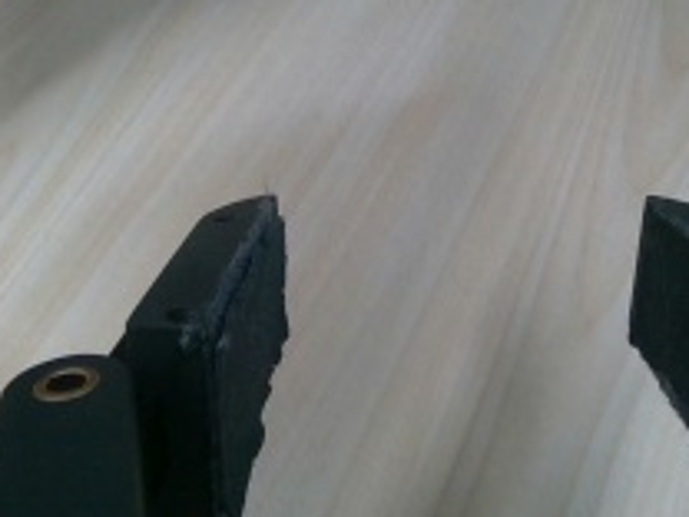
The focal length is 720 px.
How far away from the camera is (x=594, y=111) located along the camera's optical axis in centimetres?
19.5

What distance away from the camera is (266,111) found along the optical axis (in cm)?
20.9

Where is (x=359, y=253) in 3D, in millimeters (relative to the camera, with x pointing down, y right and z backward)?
(-1, 4, -186)

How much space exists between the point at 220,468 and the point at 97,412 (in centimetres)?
1.5

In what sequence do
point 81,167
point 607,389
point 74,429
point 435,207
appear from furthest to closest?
point 81,167, point 435,207, point 607,389, point 74,429

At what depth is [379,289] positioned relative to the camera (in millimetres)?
181

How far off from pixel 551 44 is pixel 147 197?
0.12m

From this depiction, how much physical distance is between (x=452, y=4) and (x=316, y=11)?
0.141 feet

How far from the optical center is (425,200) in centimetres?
19.0

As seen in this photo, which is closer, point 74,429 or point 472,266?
point 74,429

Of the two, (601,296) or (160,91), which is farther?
(160,91)

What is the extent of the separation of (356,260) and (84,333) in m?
0.07

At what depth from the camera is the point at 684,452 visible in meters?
0.15

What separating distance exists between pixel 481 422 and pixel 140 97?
0.449 ft

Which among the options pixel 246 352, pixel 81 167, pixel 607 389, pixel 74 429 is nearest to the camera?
pixel 74 429

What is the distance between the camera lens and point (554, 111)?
19.6 centimetres

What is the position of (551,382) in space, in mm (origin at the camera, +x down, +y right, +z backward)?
(29, 48, -165)

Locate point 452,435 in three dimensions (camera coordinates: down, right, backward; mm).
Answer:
(40, 24, -163)

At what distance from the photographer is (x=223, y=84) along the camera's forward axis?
216 mm

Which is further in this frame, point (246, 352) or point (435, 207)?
point (435, 207)

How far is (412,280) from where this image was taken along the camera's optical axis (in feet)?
0.59

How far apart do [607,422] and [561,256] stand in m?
0.04

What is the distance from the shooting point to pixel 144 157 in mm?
208
